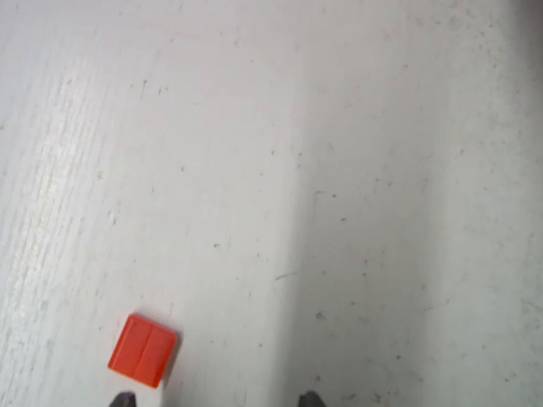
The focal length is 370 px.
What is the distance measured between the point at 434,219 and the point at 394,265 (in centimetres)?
2.4

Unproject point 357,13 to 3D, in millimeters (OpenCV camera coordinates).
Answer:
(34, -72, 159)

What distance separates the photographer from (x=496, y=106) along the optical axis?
17.0 centimetres

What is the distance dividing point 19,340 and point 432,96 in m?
0.174

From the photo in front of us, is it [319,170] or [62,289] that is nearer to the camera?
[62,289]

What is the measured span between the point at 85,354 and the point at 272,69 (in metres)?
0.116

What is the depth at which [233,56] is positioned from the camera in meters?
0.142

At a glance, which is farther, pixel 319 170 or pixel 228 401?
pixel 319 170

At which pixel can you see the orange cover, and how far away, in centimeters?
[143, 351], 11.2 centimeters

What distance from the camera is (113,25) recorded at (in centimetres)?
13.1

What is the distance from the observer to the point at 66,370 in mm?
112

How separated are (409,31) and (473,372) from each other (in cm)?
12.6

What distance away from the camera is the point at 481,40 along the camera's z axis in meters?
0.172

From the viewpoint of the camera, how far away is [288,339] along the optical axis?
0.133 metres

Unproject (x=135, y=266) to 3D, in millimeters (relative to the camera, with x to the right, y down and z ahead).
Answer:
(-47, 20, 122)

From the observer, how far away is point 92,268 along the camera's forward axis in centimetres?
11.8

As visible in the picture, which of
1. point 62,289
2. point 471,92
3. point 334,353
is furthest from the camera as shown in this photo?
point 471,92

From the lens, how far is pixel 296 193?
0.141 metres
